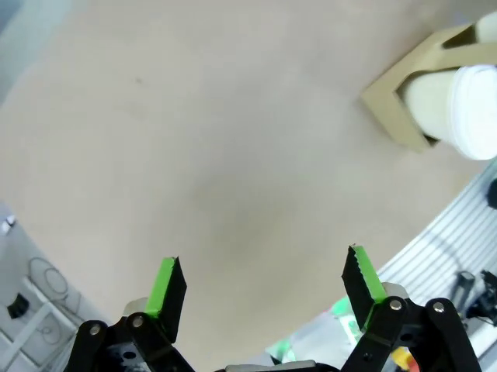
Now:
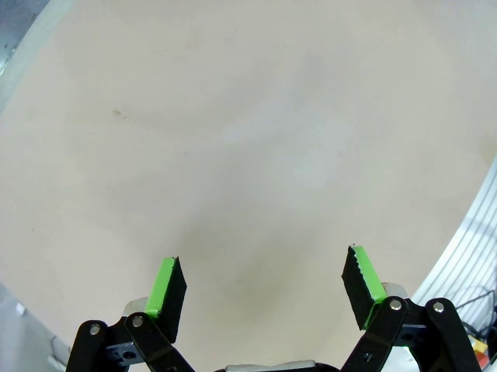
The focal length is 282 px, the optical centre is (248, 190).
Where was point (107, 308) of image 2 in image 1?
[88, 239]
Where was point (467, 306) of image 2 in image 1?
hidden
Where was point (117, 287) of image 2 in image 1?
[100, 222]
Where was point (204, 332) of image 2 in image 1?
hidden
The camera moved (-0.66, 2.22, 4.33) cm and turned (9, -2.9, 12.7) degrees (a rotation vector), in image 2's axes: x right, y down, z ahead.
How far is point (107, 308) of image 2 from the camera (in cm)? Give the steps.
Same point in image 1: (88, 239)
Lens distortion: too large to triangulate
Estimated depth ≈ 30.7 cm
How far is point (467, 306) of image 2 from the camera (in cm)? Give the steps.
Same point in image 1: hidden, so can't triangulate
Estimated depth ≈ 48.1 cm
